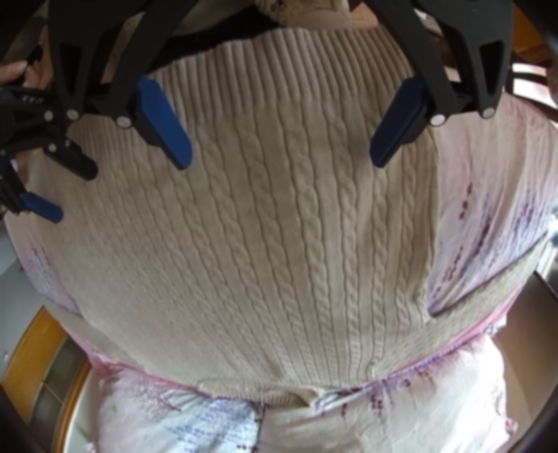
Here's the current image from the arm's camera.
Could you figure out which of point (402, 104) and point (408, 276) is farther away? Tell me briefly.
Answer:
Point (408, 276) is further.
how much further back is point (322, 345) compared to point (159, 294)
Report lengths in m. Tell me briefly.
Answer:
0.028 metres more distance.
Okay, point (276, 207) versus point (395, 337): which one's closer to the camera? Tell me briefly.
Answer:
Point (276, 207).
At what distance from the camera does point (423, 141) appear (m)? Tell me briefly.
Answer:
Roughly 0.114 metres from the viewpoint.
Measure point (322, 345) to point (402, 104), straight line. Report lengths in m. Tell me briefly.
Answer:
They're about 0.235 metres apart.
